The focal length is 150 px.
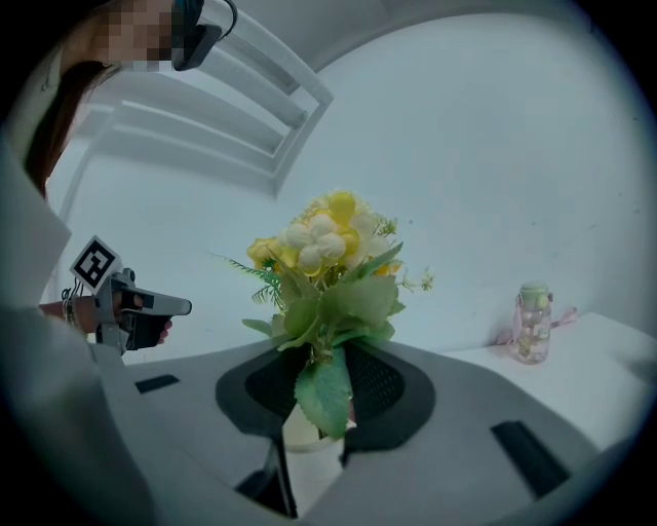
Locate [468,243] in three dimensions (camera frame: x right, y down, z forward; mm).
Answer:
(398, -45, 356)

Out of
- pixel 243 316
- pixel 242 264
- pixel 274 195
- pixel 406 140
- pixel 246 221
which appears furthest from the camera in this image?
pixel 274 195

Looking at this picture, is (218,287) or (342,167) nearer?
(218,287)

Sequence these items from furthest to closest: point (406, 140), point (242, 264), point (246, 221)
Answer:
1. point (246, 221)
2. point (242, 264)
3. point (406, 140)

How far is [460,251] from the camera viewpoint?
1.214 ft

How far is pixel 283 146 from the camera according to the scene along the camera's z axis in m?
0.858

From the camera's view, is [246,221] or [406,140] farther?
[246,221]

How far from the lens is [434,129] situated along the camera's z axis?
15.20 inches

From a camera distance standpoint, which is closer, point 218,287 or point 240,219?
point 218,287

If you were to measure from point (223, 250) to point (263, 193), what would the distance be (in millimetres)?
415

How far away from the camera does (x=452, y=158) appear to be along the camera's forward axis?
0.366m

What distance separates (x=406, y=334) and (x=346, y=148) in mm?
766

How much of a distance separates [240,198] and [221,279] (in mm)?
410

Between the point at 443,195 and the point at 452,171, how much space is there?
0.091 meters

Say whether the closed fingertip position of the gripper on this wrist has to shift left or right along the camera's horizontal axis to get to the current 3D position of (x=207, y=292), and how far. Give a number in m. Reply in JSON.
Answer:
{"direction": "left", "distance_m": 0.442}

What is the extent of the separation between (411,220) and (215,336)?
787 millimetres

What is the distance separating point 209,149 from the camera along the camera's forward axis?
570 millimetres

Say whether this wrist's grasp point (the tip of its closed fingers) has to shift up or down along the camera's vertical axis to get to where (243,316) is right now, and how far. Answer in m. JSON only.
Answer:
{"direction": "down", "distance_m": 0.181}

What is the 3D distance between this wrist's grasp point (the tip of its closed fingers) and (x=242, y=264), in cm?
63.7

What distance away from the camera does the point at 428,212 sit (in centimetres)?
42.2

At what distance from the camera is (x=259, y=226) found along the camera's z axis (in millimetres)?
739

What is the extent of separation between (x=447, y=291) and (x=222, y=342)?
77.9 centimetres

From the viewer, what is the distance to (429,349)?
0.403 m

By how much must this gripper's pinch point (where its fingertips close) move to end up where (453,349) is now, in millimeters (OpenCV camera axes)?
(385, 223, 254)

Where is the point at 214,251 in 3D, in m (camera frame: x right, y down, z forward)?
(-0.460, -0.034, 0.534)

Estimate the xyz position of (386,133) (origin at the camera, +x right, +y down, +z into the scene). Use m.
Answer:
(0.223, -0.496, 0.488)

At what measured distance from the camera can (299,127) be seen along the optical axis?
78.3 cm
